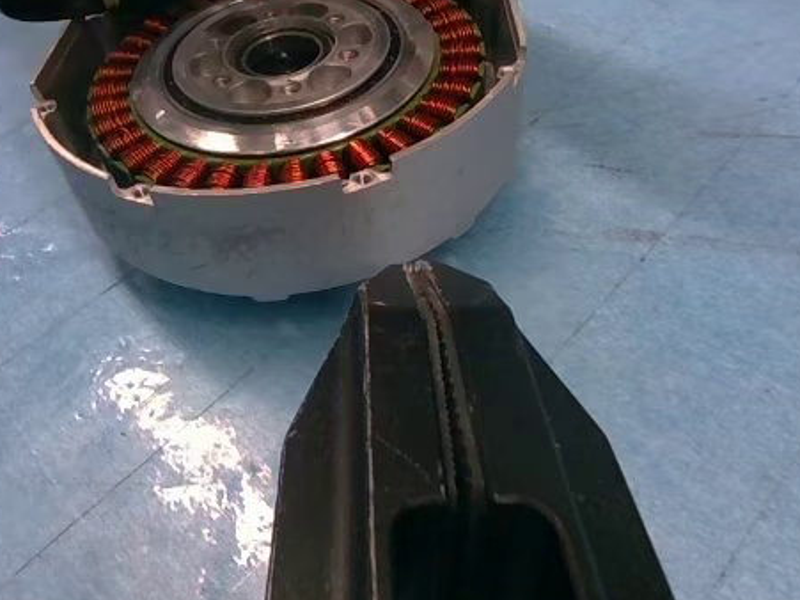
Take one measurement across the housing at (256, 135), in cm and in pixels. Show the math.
Physical span ≈ 8.5 cm
Opposite edges: (81, 201), (522, 35)
Span in the image = √((522 - 81)² + (201 - 35)²) = 471 px
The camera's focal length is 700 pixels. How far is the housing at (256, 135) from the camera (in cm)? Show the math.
Distance from the camera = focal length · physical span / span in the image = 700 · 8.5 / 471 = 12.6 cm
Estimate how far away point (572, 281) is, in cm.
13.0
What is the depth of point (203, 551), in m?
0.105
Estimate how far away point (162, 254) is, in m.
0.119
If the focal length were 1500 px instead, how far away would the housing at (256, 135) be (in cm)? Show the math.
Distance from the camera = focal length · physical span / span in the image = 1500 · 8.5 / 471 = 27.1 cm
